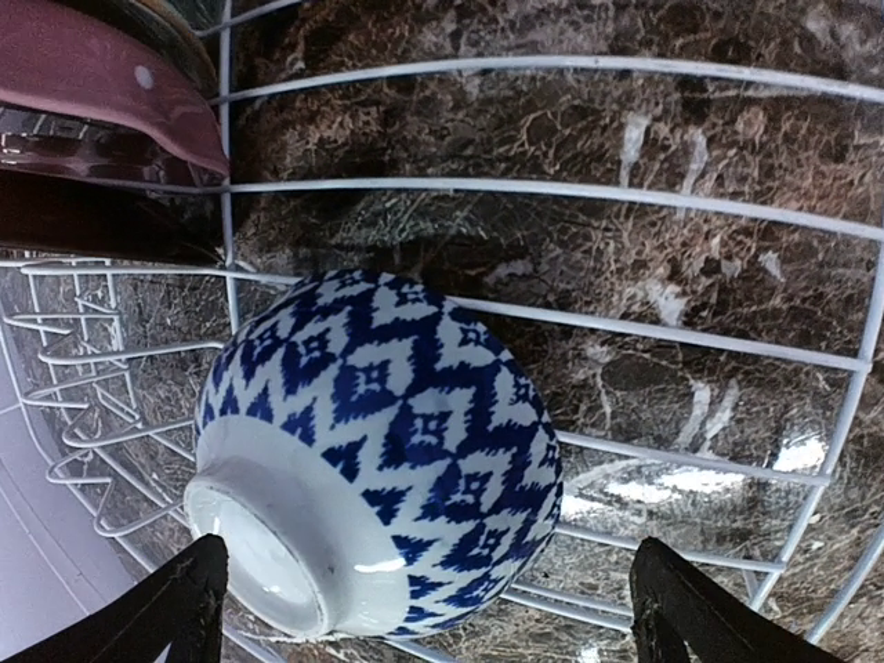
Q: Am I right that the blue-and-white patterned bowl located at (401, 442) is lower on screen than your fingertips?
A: no
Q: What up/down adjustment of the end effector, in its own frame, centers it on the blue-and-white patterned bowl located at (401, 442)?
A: 2.8 cm up
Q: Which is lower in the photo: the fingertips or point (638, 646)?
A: point (638, 646)
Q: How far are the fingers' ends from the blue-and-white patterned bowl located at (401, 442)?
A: ~3.1 cm
